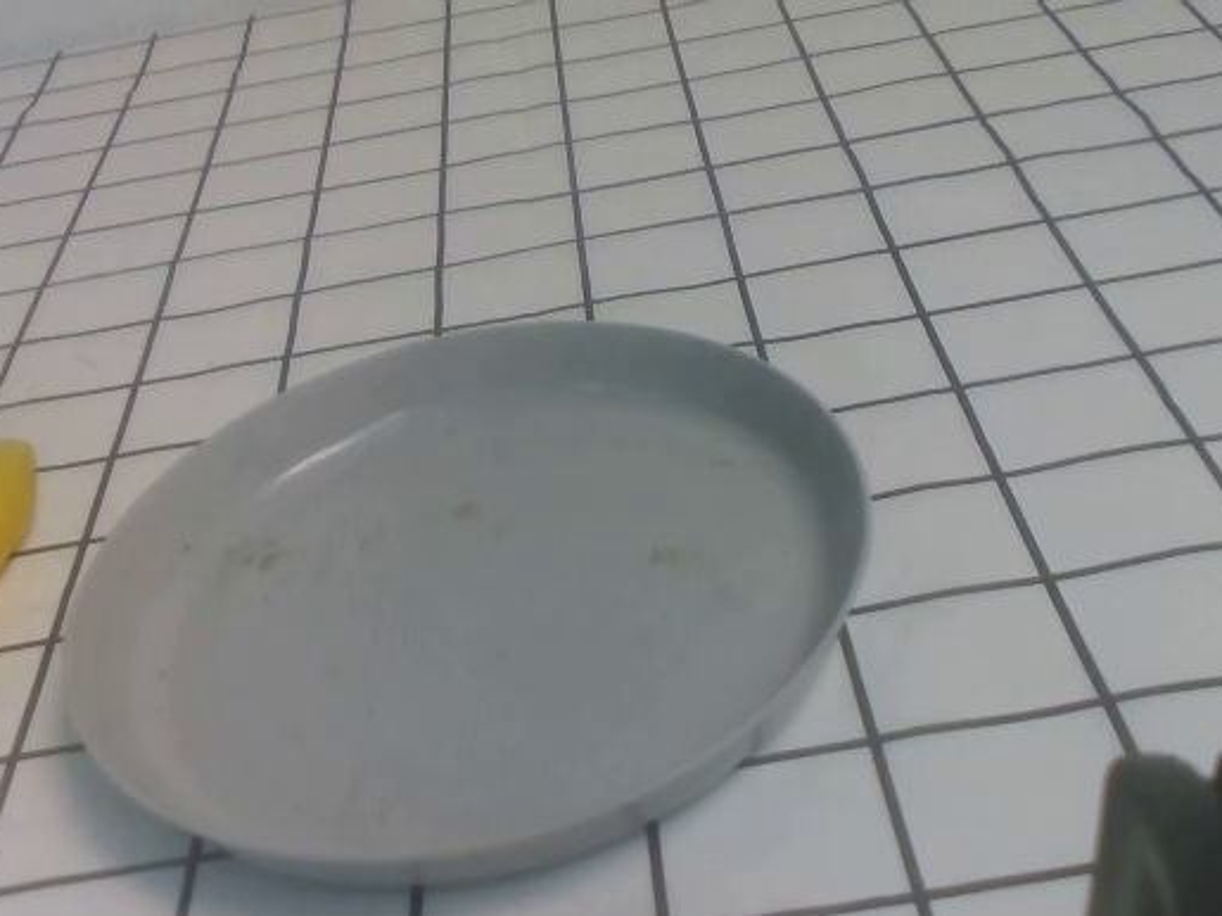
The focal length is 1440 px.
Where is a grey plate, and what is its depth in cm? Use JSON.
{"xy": [466, 596], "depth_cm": 35.4}
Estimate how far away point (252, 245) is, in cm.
52.3
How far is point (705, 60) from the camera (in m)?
0.60
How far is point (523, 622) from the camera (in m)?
0.34
